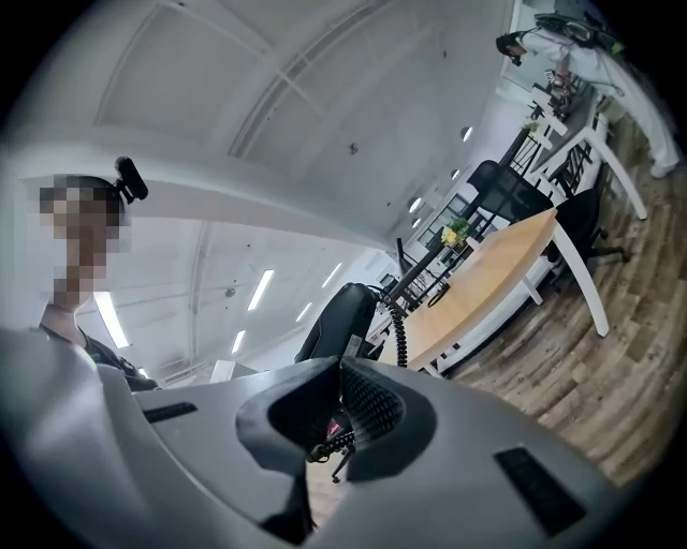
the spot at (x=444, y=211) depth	5.92 m
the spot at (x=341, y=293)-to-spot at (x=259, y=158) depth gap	1.60 m
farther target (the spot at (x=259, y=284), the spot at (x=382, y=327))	the spot at (x=259, y=284)
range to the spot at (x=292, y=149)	2.04 m
